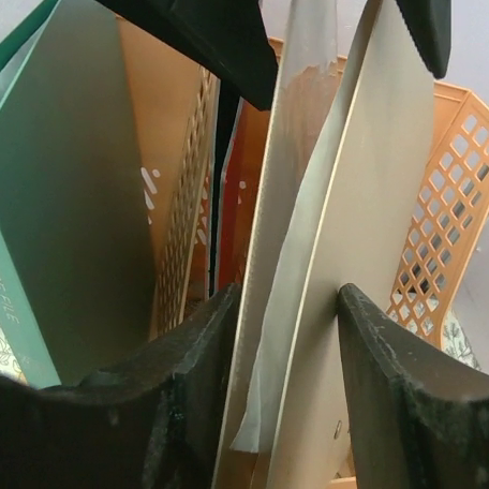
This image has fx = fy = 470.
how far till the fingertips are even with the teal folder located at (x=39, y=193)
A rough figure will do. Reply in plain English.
Ignoring sideways offset, the teal folder located at (x=39, y=193) is ahead of the fingertips along the gripper's axis by 0.03 m.

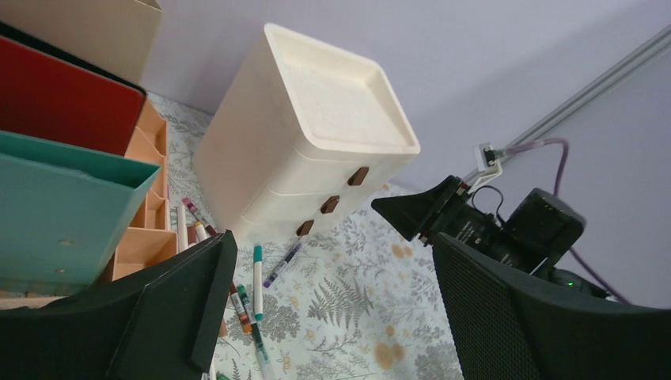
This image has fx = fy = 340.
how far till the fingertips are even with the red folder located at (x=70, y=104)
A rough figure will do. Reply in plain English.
Ignoring sideways offset, the red folder located at (x=70, y=104) is ahead of the fingertips along the gripper's axis by 0.11 m.

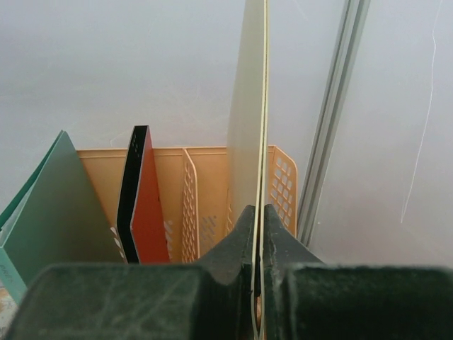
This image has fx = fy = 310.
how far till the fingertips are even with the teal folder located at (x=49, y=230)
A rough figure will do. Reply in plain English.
Ignoring sideways offset, the teal folder located at (x=49, y=230) is ahead of the fingertips along the gripper's axis by 0.05 m.

